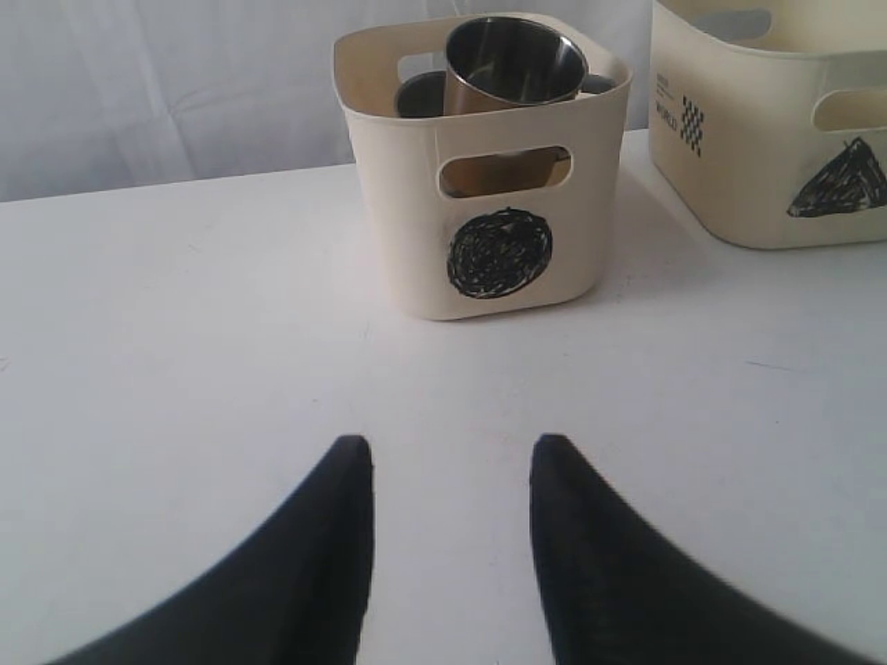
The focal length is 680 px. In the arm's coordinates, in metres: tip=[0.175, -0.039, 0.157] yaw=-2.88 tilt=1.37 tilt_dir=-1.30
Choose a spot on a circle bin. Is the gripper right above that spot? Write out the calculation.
Circle bin: pixel (404, 208)
Spot straight below the gripper: below the image
Gap right in the image: about -0.028 m
Gap up in the image: about 0.323 m
Image right, in the arm's axes = (cos(yaw), sin(yaw)) = (cos(-2.88), sin(-2.88)) = (-0.966, -0.259)
Image up, in the arm's axes = (-sin(yaw), cos(yaw)) = (0.259, -0.966)
Move = gap right * image right + gap up * image up = -0.028 * (-0.966, -0.259) + 0.323 * (0.259, -0.966) = (0.111, -0.305) m
Target = tip + move = (0.175, -0.039) + (0.111, -0.305) = (0.286, -0.344) m
Distance to move = sqrt(0.111^2 + (-0.305)^2) = 0.325 m
Lined up (within 0.02 m)? 0.325 >= 0.02, so no
